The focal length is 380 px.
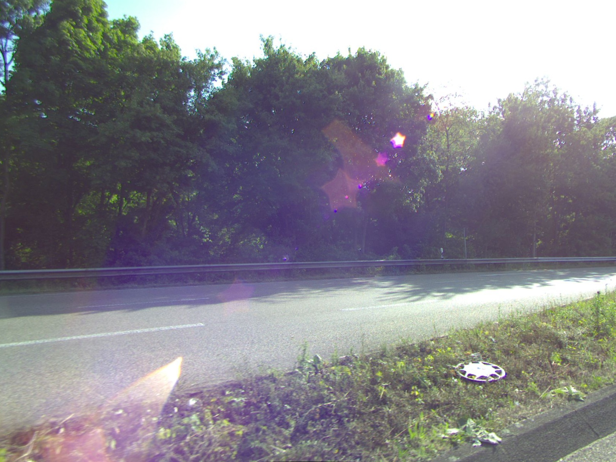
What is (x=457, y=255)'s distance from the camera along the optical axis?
26.6 m

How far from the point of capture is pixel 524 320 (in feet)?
17.8

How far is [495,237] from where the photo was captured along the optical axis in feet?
108

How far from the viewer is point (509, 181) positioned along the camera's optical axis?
1138 inches

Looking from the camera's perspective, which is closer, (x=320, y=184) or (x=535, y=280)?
(x=535, y=280)

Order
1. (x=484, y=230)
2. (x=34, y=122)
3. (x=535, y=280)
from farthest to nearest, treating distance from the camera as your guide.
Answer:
(x=484, y=230) → (x=34, y=122) → (x=535, y=280)

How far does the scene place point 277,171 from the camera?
2192 centimetres

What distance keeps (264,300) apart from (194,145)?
8.99 meters

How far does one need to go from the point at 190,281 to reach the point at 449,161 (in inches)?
825

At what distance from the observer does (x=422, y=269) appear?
20423mm

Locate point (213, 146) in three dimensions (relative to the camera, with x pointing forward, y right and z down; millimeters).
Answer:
(17035, -4247, -3633)

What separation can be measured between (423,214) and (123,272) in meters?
21.6

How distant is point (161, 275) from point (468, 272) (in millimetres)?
14441

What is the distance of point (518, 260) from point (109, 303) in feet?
86.3

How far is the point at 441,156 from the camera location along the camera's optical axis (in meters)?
31.9

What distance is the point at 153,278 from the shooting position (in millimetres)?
16175

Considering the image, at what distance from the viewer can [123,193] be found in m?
20.3

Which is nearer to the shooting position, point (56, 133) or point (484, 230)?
point (56, 133)

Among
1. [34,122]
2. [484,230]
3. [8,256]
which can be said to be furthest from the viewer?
[484,230]

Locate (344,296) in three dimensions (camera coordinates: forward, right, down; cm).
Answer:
(992, 96, 164)

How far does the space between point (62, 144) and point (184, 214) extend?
37.5ft

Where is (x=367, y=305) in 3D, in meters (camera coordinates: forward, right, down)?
(8.42, 1.31, 1.60)

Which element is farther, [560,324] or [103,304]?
[103,304]
